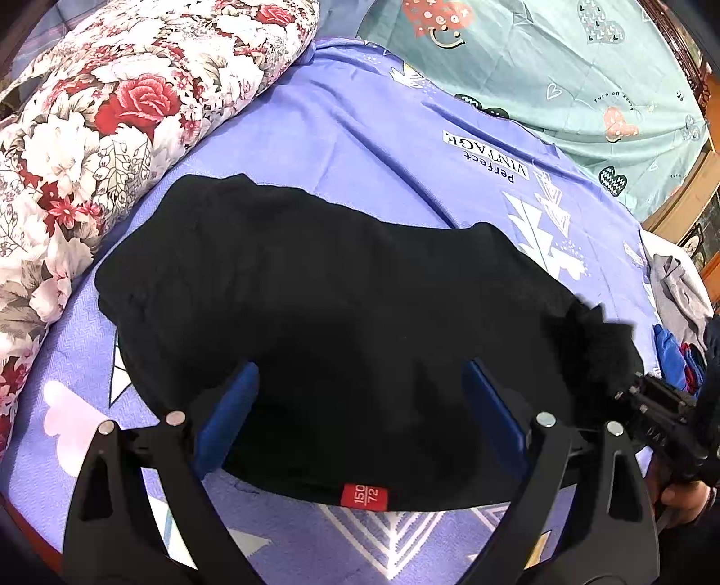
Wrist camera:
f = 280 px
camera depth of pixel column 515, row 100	474 millimetres
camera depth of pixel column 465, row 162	345 millimetres
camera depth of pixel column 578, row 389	181 millimetres
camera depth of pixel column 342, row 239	198 millimetres
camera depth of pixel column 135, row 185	148 millimetres
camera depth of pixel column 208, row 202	159 millimetres
